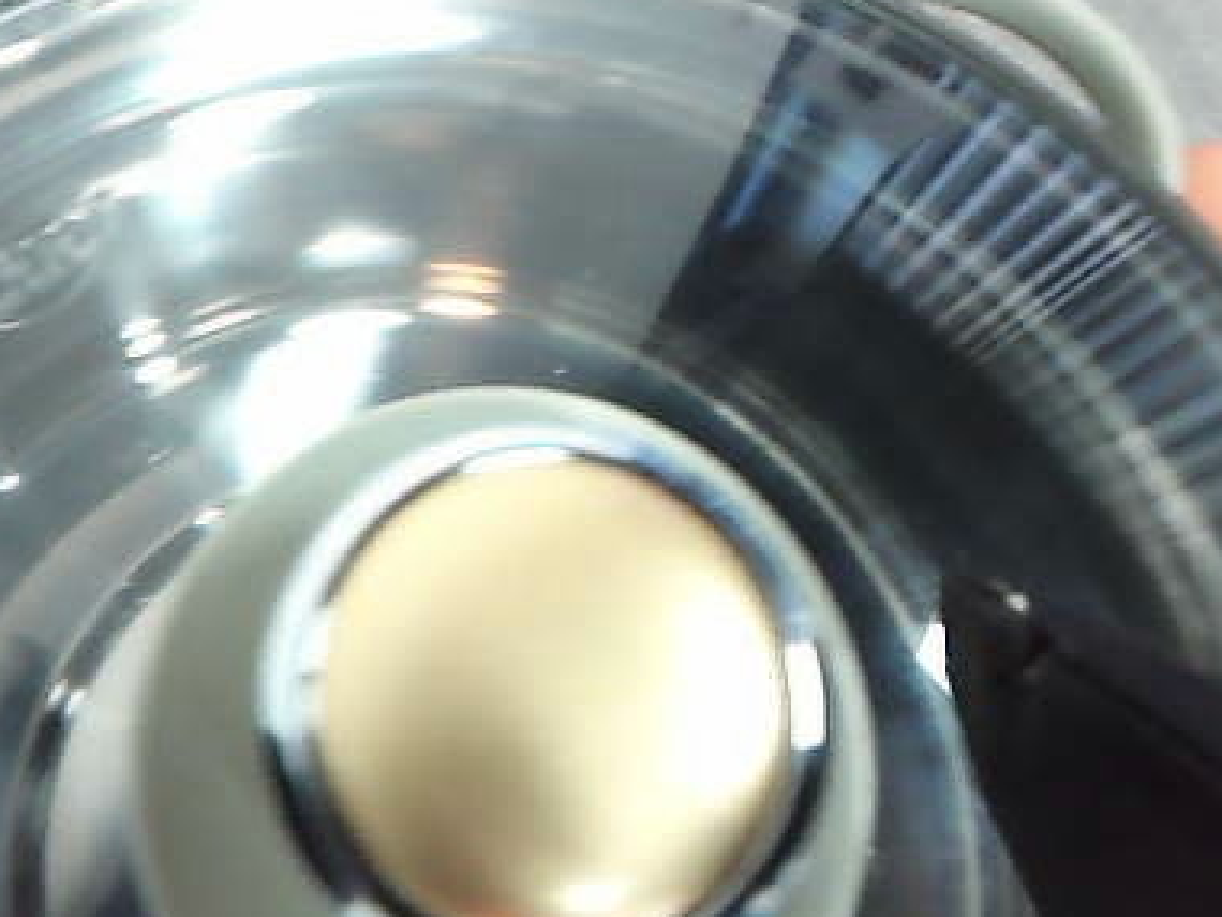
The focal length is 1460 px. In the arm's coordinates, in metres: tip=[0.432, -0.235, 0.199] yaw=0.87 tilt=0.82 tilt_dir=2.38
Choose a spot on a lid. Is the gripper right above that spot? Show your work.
Lid: at (226, 181)
Spot straight below the gripper: (453, 615)
Offset right in the picture ~ -0.031 m
Offset up in the picture ~ 0.084 m
Picture right, in the arm's axes = (cos(yaw), sin(yaw)) = (cos(0.87), sin(0.87)) = (0.645, 0.764)
Picture up, in the arm's axes = (-sin(yaw), cos(yaw)) = (-0.764, 0.645)
Move = offset right * picture right + offset up * picture up = -0.031 * (0.645, 0.764) + 0.084 * (-0.764, 0.645) = (-0.084, 0.030) m
New position = tip + move = (0.432, -0.235) + (-0.084, 0.030) = (0.348, -0.205) m
Length of the move = sqrt((-0.084)**2 + 0.030**2) = 0.089 m
Lined up (within 0.02 m)? 0.089 >= 0.02, so no
